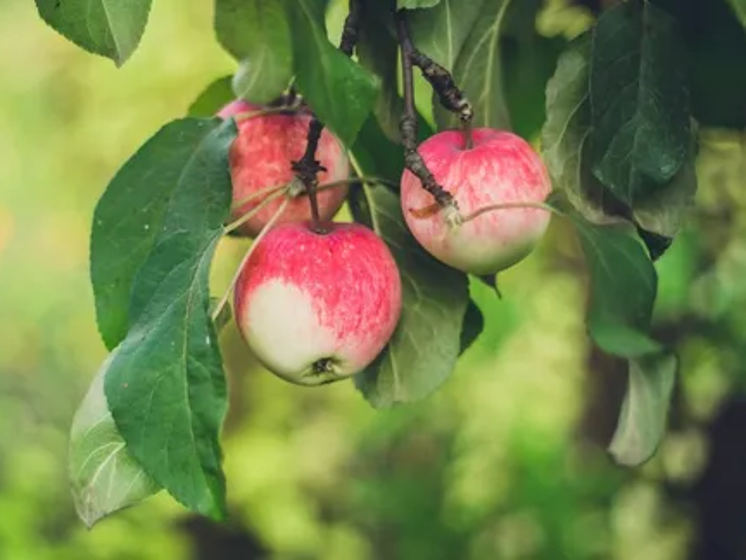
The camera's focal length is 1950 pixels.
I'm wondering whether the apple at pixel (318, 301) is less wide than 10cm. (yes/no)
Yes.
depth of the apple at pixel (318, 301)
The apple at pixel (318, 301) sits about 78.3cm away.
